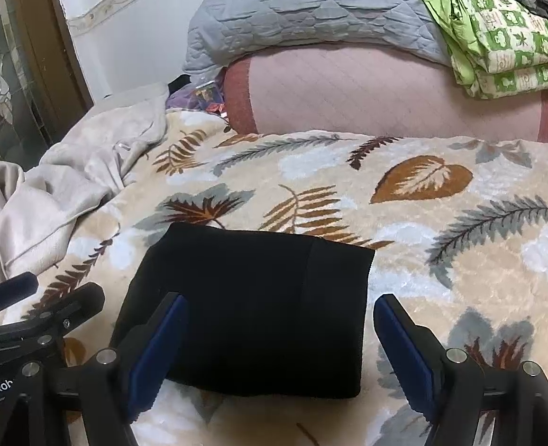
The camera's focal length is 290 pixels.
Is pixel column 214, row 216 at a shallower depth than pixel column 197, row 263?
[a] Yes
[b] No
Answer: b
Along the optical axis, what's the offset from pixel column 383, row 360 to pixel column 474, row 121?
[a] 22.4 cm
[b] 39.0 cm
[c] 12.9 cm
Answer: a
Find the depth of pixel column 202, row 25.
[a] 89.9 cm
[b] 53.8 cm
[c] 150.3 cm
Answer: b
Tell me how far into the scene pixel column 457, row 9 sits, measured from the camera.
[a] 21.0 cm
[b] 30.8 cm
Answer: b
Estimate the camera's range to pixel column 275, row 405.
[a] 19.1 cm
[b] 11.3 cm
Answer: a
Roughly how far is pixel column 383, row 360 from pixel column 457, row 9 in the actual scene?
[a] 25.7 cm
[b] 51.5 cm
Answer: b
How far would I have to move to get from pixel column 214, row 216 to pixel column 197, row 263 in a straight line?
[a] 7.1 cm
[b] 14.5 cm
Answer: b
